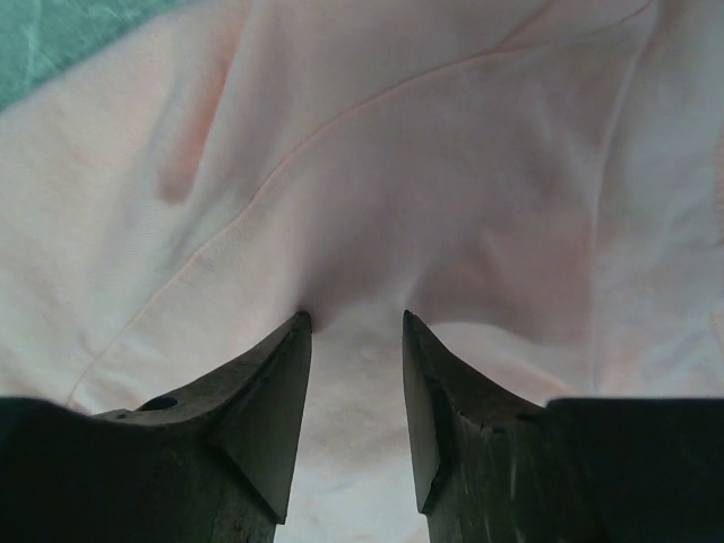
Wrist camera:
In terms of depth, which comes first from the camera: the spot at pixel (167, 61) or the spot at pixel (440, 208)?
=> The spot at pixel (167, 61)
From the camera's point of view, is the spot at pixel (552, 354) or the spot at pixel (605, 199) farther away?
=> The spot at pixel (552, 354)
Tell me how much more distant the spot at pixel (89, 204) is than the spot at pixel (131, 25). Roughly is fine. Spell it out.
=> Twenty-five millimetres
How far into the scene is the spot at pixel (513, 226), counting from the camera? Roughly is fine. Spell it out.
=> One hundred thirty-eight millimetres
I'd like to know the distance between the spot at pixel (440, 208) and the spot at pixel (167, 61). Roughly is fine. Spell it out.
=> Eighty-two millimetres
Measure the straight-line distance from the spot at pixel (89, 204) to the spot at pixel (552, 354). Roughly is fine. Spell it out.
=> One hundred sixty-four millimetres
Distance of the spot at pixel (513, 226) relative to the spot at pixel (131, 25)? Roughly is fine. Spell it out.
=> One hundred fifteen millimetres
